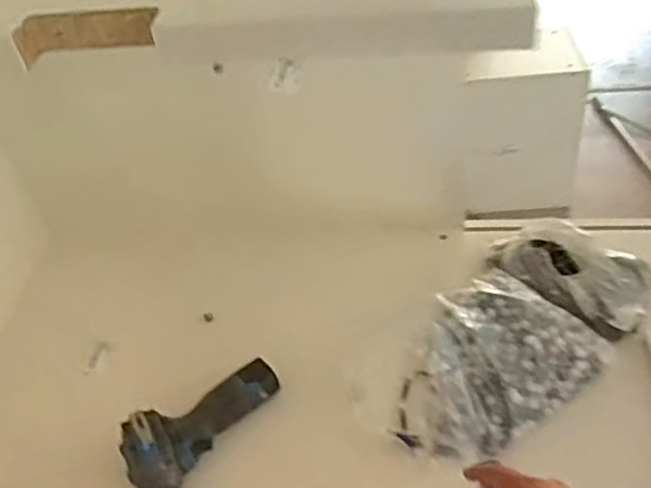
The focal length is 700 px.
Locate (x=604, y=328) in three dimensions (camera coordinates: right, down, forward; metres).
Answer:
(0.363, 0.109, 0.900)

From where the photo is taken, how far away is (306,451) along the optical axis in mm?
840

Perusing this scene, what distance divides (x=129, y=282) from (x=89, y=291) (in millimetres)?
56

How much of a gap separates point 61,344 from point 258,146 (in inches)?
15.50

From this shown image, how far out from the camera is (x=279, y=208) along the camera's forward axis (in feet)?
3.283

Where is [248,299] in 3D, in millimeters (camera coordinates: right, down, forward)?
(-111, 79, 1010)

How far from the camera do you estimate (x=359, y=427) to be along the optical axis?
33.37 inches

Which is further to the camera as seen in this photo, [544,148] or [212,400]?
[544,148]

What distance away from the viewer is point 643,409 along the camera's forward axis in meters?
0.845

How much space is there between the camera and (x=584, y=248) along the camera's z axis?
0.968 metres

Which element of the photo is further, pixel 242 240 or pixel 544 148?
pixel 544 148

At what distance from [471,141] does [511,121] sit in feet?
0.427

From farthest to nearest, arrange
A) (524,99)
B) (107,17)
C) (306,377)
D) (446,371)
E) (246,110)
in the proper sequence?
(524,99)
(246,110)
(306,377)
(446,371)
(107,17)

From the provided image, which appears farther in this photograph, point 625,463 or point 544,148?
point 544,148

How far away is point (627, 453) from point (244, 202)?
59.7 cm

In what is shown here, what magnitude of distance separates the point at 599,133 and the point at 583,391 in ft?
6.589

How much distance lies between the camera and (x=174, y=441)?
2.759 feet

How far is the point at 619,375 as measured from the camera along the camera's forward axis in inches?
34.33

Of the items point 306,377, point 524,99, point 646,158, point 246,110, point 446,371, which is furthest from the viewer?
point 646,158

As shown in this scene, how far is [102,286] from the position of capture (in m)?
1.018

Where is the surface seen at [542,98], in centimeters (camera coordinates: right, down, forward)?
(63.4, -42.4, 202.7)

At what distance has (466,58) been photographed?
1.939 meters

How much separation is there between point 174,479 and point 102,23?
610 mm
